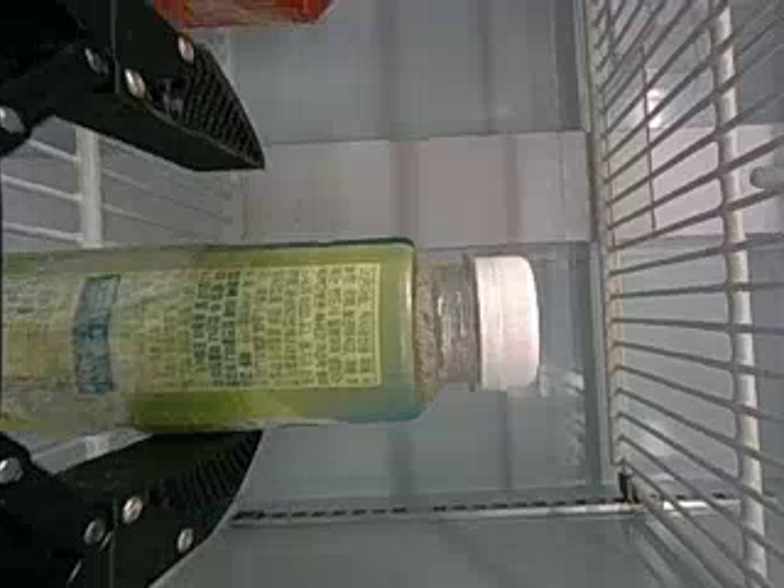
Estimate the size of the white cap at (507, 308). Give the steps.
True span ~ 3.7 cm
Edge pixels: (505, 259), (511, 389)
Span in the image = sqrt((511 - 505)**2 + (389 - 259)**2) = 130 px
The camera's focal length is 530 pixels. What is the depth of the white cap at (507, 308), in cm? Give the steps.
Distance from the camera = focal length * true span / span in the image = 530 * 3.7 / 130 = 15.1 cm
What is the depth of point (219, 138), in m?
0.16
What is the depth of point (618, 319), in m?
0.38
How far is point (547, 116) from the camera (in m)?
0.42
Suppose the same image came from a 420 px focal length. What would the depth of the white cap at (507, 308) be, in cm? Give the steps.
Distance from the camera = focal length * true span / span in the image = 420 * 3.7 / 130 = 12.0 cm
